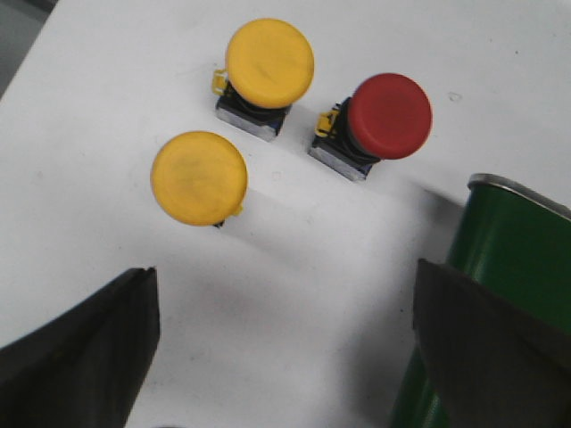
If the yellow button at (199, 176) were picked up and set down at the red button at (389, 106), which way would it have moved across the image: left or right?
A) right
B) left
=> A)
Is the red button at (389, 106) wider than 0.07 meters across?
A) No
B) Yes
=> A)
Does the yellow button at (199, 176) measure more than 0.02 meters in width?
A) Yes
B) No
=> A)
